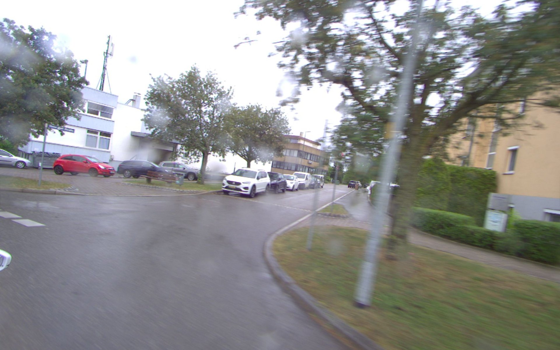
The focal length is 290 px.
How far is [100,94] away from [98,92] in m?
0.27

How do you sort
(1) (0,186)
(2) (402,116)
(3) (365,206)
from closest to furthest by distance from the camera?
1. (2) (402,116)
2. (1) (0,186)
3. (3) (365,206)

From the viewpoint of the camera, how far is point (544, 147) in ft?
39.5

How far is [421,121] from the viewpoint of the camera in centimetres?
531

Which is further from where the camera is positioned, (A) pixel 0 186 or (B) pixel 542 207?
(B) pixel 542 207

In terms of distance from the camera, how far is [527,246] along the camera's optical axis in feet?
26.3

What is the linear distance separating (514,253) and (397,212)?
5.69 m

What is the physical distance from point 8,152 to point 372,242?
32.4 meters

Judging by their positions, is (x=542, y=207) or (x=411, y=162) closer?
(x=411, y=162)

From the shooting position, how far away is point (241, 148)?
20.5 m

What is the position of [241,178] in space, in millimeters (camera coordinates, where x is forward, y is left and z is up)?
(16842, 2325, 266)

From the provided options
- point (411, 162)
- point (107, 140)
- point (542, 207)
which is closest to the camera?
point (411, 162)

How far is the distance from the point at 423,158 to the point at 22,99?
15.4m

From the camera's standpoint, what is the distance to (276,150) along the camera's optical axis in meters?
26.1

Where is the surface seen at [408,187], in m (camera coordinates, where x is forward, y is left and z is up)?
(5.34, -2.37, -0.09)

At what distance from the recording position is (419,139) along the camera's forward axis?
5407mm

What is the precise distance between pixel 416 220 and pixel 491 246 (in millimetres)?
3608

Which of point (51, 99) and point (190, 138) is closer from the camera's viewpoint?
point (51, 99)

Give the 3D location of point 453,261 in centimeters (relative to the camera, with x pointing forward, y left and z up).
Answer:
(531, -317, -140)

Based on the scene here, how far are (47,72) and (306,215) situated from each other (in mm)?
12120

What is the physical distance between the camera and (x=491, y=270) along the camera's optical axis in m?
4.91

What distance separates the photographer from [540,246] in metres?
7.68

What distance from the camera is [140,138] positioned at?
113 feet
